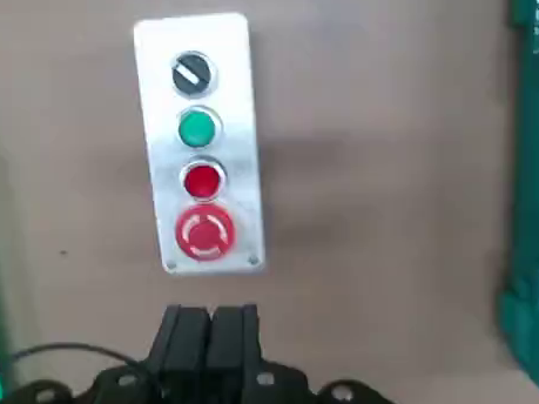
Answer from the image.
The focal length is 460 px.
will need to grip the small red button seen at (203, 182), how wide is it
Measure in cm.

~2.3 centimetres

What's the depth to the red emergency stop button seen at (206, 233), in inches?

~11.4 inches

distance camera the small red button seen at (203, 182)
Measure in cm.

~29.0 centimetres

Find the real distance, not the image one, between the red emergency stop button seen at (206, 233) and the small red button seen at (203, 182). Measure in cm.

~3.2 centimetres

